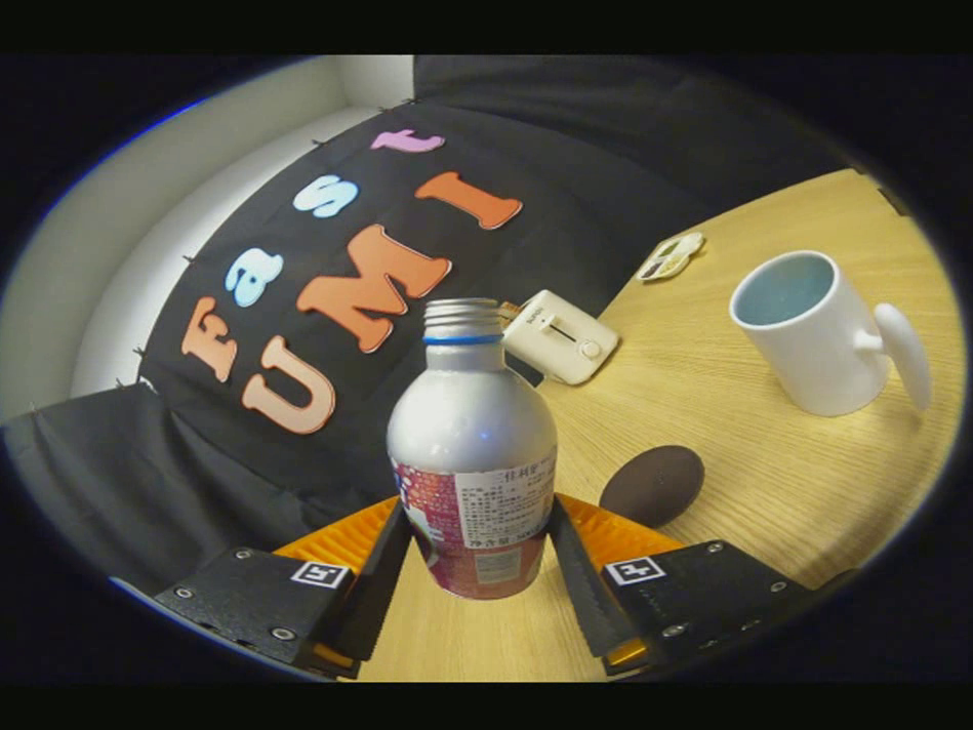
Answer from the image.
Q1. Not the length, the width: how wide is the bottle in cm? Leave out the unit.
A1. 5.9

Q2. Could you figure out which of the square black-and-white coded marker near (635, 570) and the bottle is farther away?
A2. bottle

